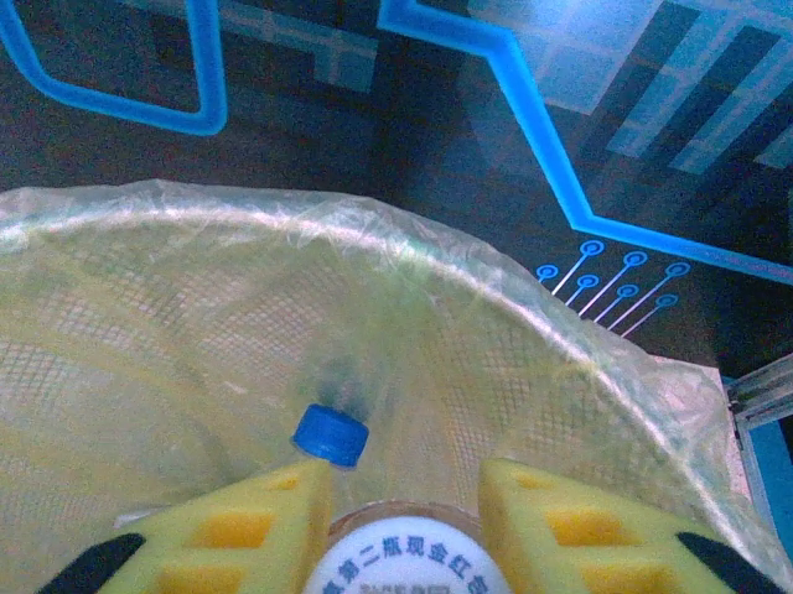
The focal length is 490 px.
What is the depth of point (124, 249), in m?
0.12
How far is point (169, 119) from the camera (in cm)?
32.0
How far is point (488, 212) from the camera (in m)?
0.36
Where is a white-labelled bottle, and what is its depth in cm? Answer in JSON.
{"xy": [403, 563], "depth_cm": 6.7}
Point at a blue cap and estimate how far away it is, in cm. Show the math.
Position in the image: (331, 436)
Endpoints: (300, 422), (362, 450)
Size in the image = √((362 - 300)² + (450 - 422)²) = 68 px
Actual size ≈ 2.9 cm
Depth = focal length × actual size / size in the image = 490 × 2.9 / 68 = 20.9 cm
